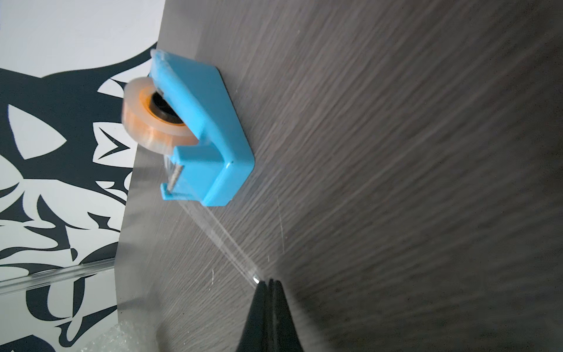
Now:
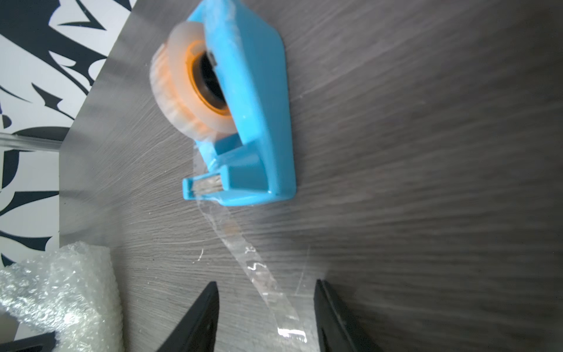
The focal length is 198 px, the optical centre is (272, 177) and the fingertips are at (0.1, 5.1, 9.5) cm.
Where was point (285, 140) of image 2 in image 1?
[233, 126]
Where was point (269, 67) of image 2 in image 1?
[204, 82]
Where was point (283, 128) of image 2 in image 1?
[229, 119]
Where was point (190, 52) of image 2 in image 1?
[143, 95]
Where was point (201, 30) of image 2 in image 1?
[150, 79]
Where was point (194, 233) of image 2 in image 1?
[204, 259]
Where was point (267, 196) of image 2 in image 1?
[227, 170]
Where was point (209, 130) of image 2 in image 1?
[168, 138]
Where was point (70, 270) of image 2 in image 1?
[117, 350]
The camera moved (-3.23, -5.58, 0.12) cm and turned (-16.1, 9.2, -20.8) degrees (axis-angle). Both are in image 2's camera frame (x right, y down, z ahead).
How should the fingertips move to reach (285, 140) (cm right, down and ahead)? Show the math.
In image 1: (233, 126)
Lens distortion: small
Corrected for the turn = (233, 126) rotated by (16.1, -9.2, 20.8) degrees = (227, 38)
Disparity in y = 38 - 140 = -102 px
Pixels from centre = 38 - 177 = -139 px
Depth = (focal length * move down - pixels from centre * move ahead) / disparity = (198 * (-5.58) - (-139) * 0.12) / (-102) = (-1104.84 - (-16.68)) / (-102) = -1088.16 / (-102) = 10.7 cm
Right of the camera = (x - centre x) * depth / focal length = (285 - 272) * 10.7 / 198 = 0.7 cm
Down from the camera = (y - centre y) * depth / focal length = (140 - 177) * 10.7 / 198 = -2.0 cm
From the fingertips = (right, down, depth) - fingertips = (0.7, -2.0, 10.7) - (0.1, 5.1, 9.5) = (0.6, -7.1, 1.2) cm
If I closed now, would that point be between the fingertips? no
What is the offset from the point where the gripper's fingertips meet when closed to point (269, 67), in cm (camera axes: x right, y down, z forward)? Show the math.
In image 1: (204, 82)
Lens distortion: small
Corrected for the turn = (204, 82) rotated by (16.1, -9.2, 20.8) degrees = (209, -41)
Disparity in y = -41 - 67 = -108 px
Pixels from centre = -41 - 177 = -218 px
Depth = (focal length * move down - pixels from centre * move ahead) / disparity = (198 * (-5.58) - (-218) * 0.12) / (-108) = (-1104.84 - (-26.16)) / (-108) = -1078.68 / (-108) = 10.0 cm
Right of the camera ~ -0.1 cm
Down from the camera ~ -5.2 cm
From the fingertips = (right, down, depth) - fingertips = (-0.1, -5.2, 10.0) - (0.1, 5.1, 9.5) = (-0.2, -10.3, 0.5) cm
If I closed now, would that point be between the fingertips? no
